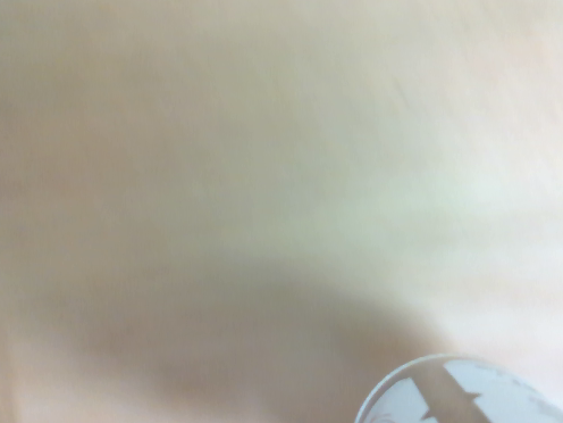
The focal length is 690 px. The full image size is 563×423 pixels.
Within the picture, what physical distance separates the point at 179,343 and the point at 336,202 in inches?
2.19

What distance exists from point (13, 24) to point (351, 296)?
117 millimetres

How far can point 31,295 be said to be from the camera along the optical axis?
0.609ft

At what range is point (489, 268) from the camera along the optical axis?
0.182m

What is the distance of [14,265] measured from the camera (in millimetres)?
186

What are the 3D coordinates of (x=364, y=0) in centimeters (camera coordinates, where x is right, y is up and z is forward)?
(2.3, 5.7, 18.6)

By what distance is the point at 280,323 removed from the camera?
18.3 cm

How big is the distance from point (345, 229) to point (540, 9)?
0.080 meters

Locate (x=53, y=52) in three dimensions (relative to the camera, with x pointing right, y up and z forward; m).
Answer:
(-0.061, 0.043, 0.189)

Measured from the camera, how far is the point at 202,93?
7.41 inches

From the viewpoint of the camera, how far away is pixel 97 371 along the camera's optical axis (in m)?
0.184

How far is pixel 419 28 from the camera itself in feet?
0.611

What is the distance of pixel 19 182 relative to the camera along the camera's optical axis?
18.7 centimetres

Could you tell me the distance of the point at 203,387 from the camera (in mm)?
183

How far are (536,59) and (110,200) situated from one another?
0.397 ft

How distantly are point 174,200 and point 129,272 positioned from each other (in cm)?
2.2

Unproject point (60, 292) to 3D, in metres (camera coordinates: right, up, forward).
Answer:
(-0.058, -0.021, 0.185)

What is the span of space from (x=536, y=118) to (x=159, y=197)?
104 millimetres
